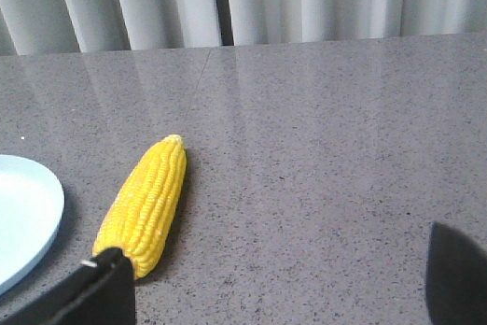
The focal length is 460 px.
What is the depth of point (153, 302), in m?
0.345
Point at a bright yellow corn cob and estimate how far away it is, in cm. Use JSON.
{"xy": [139, 218], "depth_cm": 35.8}
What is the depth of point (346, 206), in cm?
41.8
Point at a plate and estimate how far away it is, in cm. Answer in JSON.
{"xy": [20, 193], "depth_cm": 45.2}
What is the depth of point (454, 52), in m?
0.680
